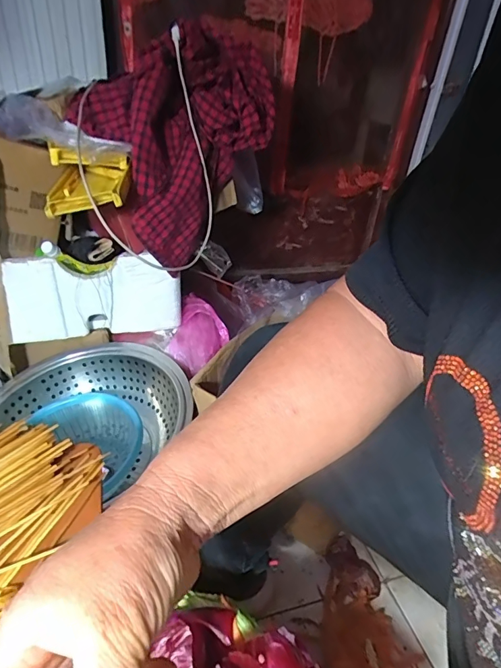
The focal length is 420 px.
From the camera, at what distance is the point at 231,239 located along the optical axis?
1.444 m

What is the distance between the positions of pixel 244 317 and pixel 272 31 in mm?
794

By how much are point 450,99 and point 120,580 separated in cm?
160.5

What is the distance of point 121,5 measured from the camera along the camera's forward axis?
1181 mm

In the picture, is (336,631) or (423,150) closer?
(336,631)

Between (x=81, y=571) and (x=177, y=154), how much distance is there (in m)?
0.649

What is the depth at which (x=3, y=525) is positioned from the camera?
38.6cm

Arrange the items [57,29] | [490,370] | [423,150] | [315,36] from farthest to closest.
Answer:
1. [423,150]
2. [315,36]
3. [57,29]
4. [490,370]

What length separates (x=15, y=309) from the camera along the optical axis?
71.0 cm

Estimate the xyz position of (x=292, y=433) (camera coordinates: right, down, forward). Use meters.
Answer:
(0.025, 0.060, 0.251)

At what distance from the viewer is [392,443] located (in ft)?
1.137

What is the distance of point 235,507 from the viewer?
0.779ft

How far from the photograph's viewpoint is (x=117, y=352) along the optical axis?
0.793 m

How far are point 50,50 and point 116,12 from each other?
0.727 ft

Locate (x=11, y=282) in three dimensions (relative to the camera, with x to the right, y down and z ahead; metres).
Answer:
(-0.386, -0.083, 0.680)

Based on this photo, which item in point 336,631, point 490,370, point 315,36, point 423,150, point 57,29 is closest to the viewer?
point 490,370

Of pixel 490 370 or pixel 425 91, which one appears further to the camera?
pixel 425 91

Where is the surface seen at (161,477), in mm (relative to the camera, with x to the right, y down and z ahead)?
(-47, 76, 218)

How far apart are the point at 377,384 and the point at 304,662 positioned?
0.318m

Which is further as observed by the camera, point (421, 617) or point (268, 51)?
point (268, 51)

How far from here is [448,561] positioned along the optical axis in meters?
0.339

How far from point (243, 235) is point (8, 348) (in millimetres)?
902

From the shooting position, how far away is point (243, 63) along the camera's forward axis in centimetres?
72.3
